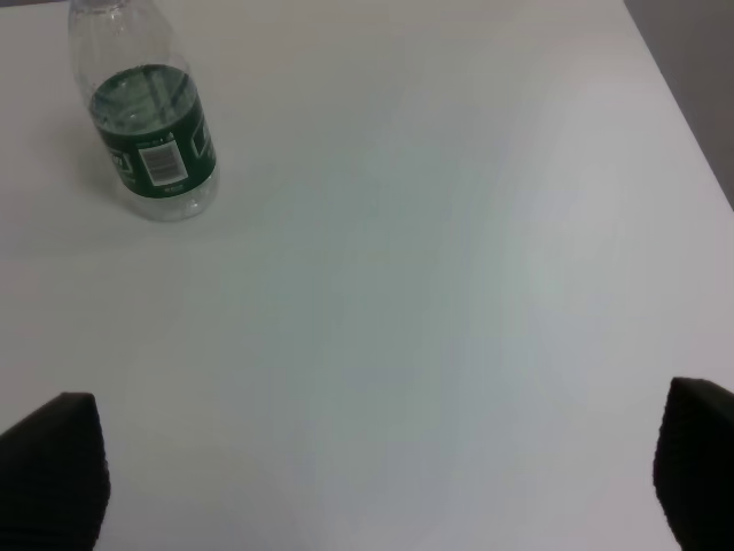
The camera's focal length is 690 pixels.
depth of the spot at (366, 412) - 36 cm
depth of the spot at (629, 361) - 38 cm
depth of the spot at (366, 99) - 51 cm
depth of the spot at (174, 31) - 56 cm
depth of the spot at (721, 317) - 39 cm
